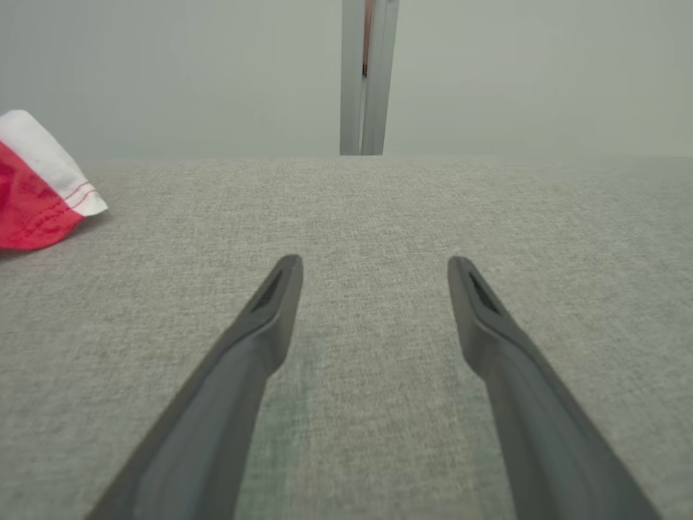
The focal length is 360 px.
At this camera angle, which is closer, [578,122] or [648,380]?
[648,380]

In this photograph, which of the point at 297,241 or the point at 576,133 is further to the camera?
the point at 576,133

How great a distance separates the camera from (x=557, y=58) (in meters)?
0.553

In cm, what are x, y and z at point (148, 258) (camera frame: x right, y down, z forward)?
(-8.4, -0.1, 15.2)

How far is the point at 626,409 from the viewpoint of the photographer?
10.2 centimetres

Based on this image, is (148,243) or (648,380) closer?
(648,380)

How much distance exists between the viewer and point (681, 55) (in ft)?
1.917

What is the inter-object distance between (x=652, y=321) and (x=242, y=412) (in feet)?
0.498

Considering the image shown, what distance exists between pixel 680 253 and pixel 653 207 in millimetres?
57

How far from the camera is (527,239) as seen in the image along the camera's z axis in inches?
6.82

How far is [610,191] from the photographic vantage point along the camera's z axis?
0.230 m

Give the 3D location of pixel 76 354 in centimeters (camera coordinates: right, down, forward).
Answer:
(-8.6, 3.0, 11.4)

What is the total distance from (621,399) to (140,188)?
24.7 cm

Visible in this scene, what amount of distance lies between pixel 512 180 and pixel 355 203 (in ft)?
0.387

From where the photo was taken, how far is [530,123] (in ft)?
2.033

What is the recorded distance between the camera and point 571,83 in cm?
58.4

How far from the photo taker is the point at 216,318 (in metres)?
0.127
